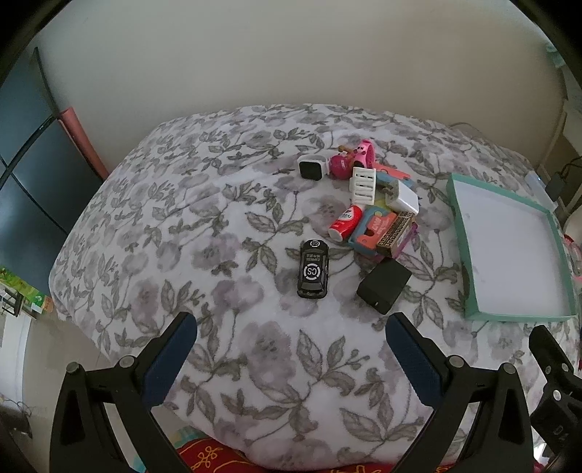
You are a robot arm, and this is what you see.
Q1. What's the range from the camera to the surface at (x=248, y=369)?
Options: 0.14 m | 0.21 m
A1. 0.21 m

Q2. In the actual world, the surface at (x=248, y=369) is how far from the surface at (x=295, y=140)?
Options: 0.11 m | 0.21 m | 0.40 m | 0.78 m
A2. 0.40 m

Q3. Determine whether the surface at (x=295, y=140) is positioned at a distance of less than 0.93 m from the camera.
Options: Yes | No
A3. Yes

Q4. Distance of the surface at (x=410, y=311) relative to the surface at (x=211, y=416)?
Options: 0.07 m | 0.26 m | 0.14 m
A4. 0.26 m

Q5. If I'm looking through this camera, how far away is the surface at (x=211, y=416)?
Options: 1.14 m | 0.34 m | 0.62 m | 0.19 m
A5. 0.19 m

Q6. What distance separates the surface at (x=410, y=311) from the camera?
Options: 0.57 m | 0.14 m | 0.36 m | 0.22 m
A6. 0.22 m

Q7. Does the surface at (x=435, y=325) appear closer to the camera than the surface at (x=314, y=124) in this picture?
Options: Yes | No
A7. Yes

